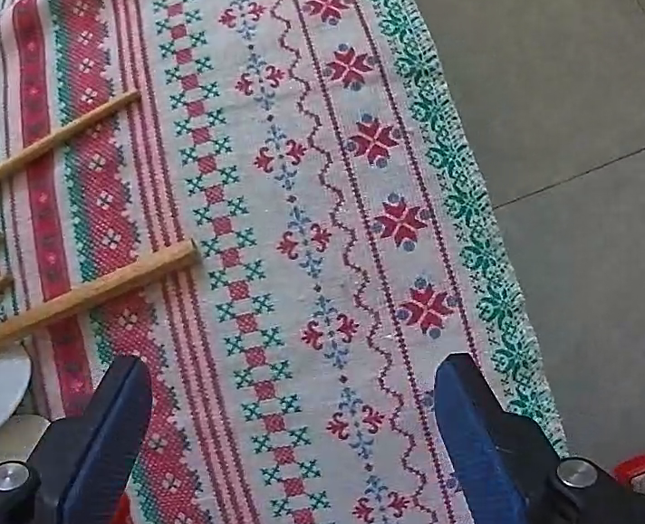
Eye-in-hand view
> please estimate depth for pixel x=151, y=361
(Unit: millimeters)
183 mm
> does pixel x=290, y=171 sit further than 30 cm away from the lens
nope
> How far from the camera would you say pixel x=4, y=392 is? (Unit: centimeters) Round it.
18 cm
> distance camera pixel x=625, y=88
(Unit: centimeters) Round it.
50 cm
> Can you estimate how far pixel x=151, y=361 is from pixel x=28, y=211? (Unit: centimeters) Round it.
8 cm
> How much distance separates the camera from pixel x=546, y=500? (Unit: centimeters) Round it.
7 cm
